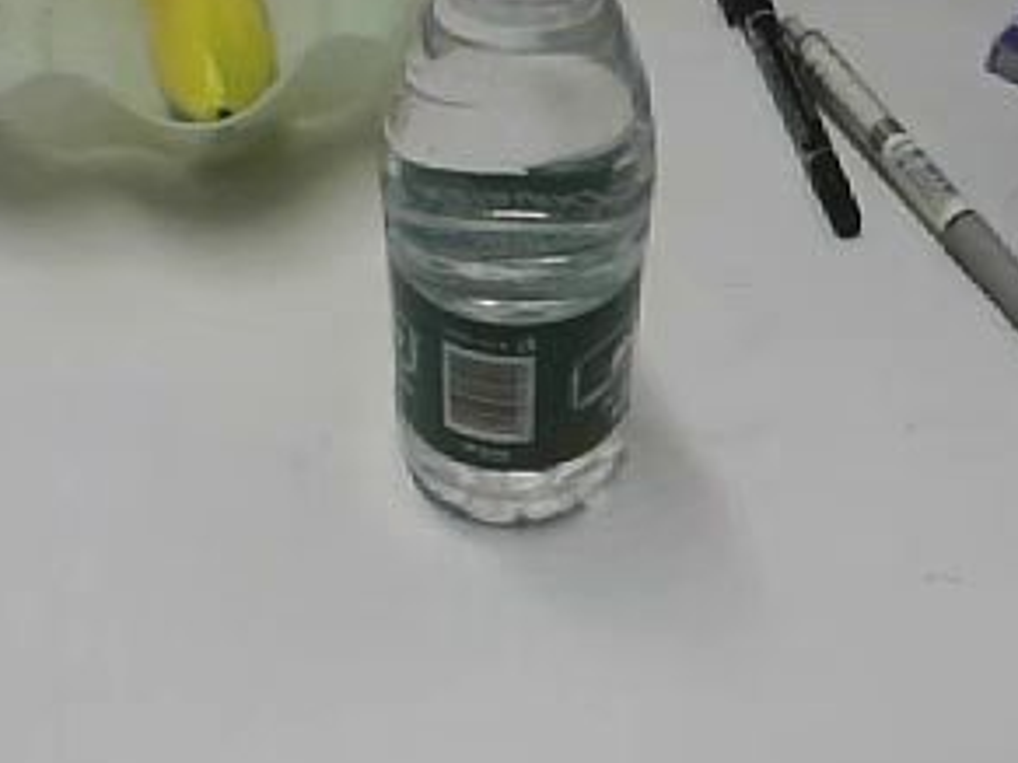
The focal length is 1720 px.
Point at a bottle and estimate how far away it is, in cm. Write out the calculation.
Position in the image: (519, 204)
Edge pixels: (386, 169), (655, 169)
Span in the image = 655 − 386 = 269 px
Real span ≈ 5.6 cm
Depth = focal length × real span ÷ span in the image = 1720 × 5.6 ÷ 269 = 35.8 cm
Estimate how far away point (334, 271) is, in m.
0.48
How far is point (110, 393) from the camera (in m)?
0.45
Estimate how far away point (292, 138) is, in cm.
50.8
